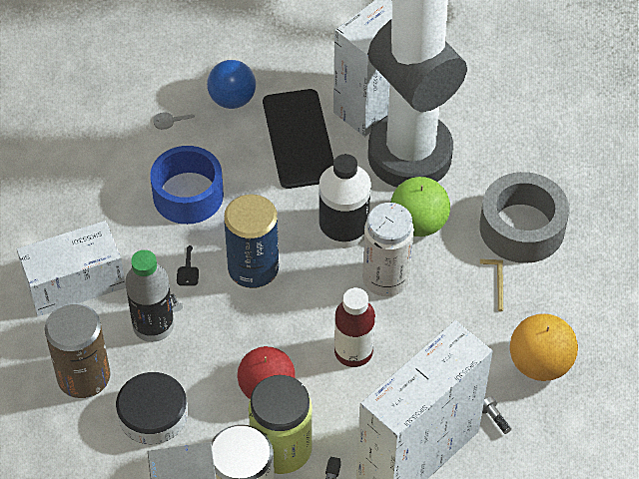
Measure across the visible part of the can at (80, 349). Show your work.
Real size ≈ 6.4 cm
Edges: (51, 357), (104, 344)
Size in the image = √((104 − 51)² + (357 − 344)²) = 55 px
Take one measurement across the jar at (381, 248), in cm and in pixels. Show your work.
Real size ≈ 5.9 cm
Edges: (363, 248), (411, 250)
Size in the image = √((411 − 363)² + (250 − 248)²) = 48 px
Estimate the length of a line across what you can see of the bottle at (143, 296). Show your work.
Real size ≈ 5.1 cm
Edges: (127, 299), (169, 292)
Size in the image = √((169 − 127)² + (299 − 292)²) = 43 px
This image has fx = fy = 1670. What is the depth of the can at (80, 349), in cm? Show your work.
Distance = focal length × real size / size in the image = 1670 × 6.4 / 55 = 194.3 cm
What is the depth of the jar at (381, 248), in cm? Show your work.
Distance = focal length × real size / size in the image = 1670 × 5.9 / 48 = 205.3 cm
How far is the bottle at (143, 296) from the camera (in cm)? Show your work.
Distance = focal length × real size / size in the image = 1670 × 5.1 / 43 = 198.1 cm
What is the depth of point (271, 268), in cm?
212.0
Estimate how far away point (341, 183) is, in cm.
209.0
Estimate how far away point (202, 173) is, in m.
2.242
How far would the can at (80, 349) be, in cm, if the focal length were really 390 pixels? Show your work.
Distance = focal length × real size / size in the image = 390 × 6.4 / 55 = 45.4 cm
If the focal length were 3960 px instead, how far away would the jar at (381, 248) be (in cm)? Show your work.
Distance = focal length × real size / size in the image = 3960 × 5.9 / 48 = 486.8 cm
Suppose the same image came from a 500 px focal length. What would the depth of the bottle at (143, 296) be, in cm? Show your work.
Distance = focal length × real size / size in the image = 500 × 5.1 / 43 = 59.3 cm
